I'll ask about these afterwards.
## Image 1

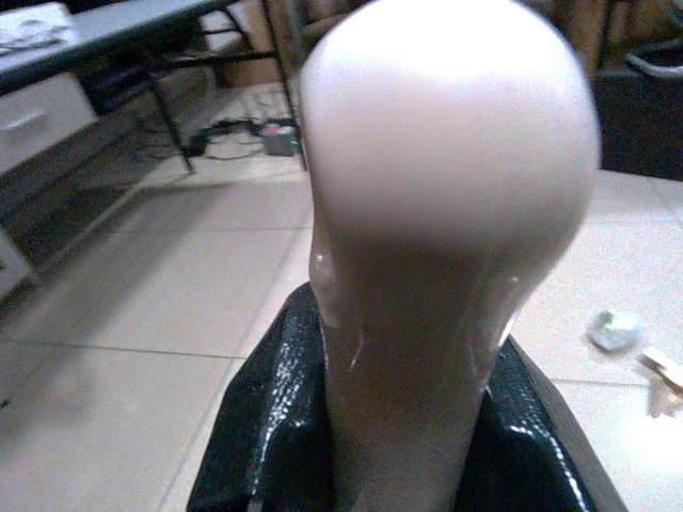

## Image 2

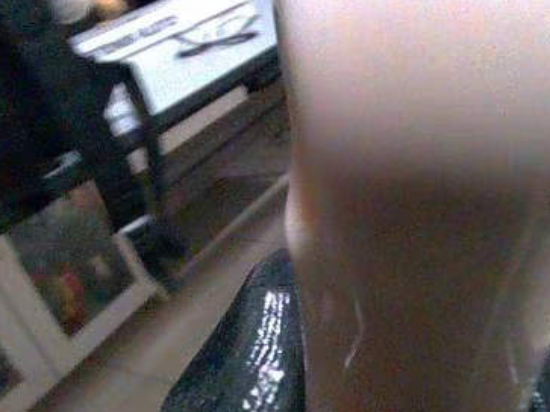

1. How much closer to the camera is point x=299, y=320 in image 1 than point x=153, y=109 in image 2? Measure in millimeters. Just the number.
632
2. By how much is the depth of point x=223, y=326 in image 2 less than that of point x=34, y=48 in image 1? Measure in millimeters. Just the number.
705
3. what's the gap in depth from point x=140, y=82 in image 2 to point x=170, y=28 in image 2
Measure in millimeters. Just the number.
407
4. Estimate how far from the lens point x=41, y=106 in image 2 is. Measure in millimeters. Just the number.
529
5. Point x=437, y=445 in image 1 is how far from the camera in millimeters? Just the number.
56
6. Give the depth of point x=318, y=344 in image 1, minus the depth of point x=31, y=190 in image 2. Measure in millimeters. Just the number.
-488
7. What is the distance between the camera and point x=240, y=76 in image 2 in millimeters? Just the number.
770
